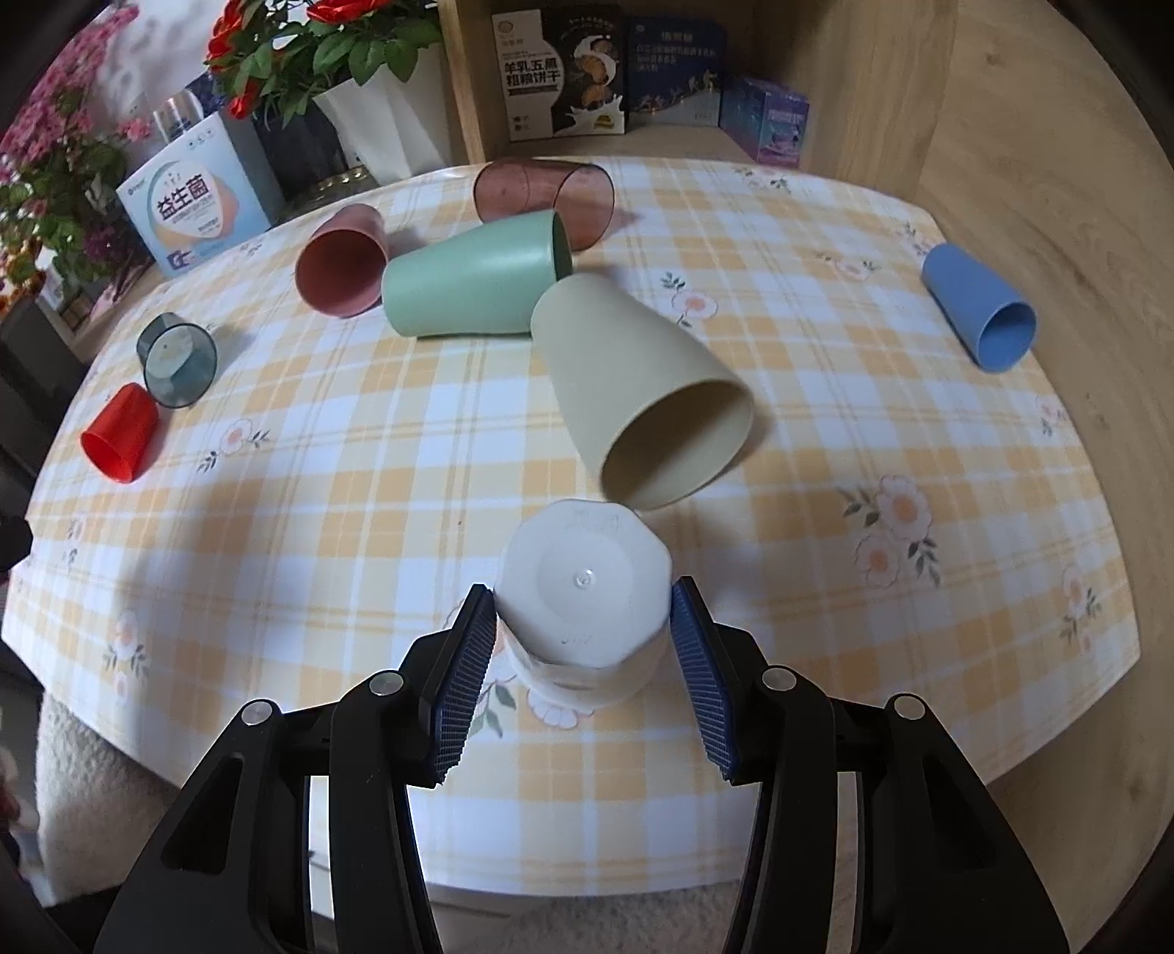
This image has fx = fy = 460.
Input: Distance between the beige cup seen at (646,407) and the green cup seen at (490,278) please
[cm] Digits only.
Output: 12.8
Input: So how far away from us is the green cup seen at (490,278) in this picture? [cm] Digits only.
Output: 21.5
